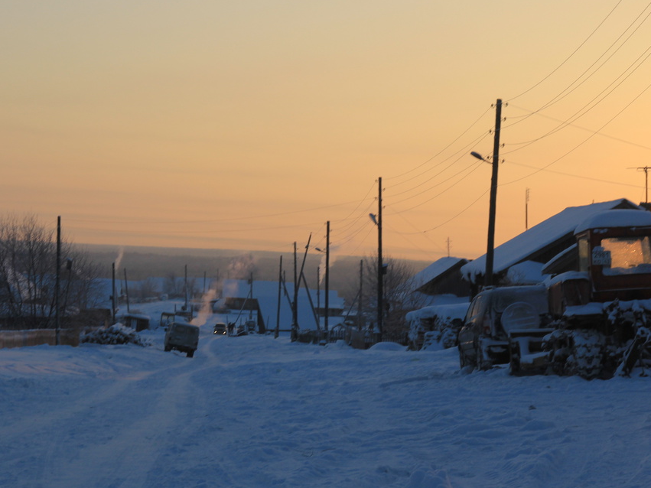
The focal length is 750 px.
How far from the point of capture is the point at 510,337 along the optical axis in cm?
1871

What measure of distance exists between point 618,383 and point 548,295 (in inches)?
181

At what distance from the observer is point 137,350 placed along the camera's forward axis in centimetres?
4670

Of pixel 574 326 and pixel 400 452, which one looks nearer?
pixel 400 452

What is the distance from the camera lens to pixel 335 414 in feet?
48.5

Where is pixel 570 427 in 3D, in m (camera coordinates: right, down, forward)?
(3.43, 2.58, 10.94)

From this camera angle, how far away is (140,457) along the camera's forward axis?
34.2 feet

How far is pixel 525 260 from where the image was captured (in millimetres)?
42607

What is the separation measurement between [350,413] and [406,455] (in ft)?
14.4

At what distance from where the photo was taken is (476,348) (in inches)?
794

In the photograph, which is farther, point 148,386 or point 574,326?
point 148,386

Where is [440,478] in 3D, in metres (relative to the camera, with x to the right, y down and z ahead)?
(1.21, 2.48, 8.16)

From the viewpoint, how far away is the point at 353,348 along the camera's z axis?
43834 mm

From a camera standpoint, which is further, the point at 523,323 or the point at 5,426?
the point at 523,323

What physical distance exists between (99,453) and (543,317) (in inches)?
510

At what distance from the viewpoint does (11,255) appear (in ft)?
181

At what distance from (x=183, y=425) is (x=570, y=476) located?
24.6 feet

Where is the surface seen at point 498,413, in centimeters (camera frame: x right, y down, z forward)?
(284, 280, 1276)

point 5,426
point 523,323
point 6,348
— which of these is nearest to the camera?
point 5,426

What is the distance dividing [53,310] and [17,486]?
4811 centimetres

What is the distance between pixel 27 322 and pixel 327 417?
43974mm

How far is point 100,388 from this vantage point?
21790 millimetres

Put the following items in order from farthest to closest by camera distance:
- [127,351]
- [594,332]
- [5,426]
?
[127,351], [594,332], [5,426]
